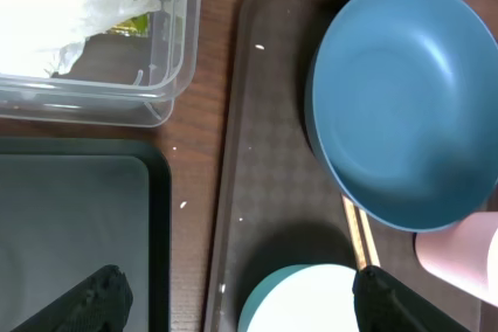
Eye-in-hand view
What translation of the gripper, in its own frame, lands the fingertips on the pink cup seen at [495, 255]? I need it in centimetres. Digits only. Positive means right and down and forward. 18.2, 11.1, 13.7
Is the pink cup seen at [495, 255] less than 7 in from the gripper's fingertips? no
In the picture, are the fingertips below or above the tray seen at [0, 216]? below
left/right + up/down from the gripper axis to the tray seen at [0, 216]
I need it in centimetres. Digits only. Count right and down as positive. -15.6, 7.5
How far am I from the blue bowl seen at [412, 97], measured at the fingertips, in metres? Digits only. 0.321
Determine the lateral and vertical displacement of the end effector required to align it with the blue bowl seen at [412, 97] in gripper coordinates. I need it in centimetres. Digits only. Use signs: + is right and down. 16.3, 3.8
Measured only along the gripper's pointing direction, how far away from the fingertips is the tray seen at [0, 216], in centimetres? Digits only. 13.3
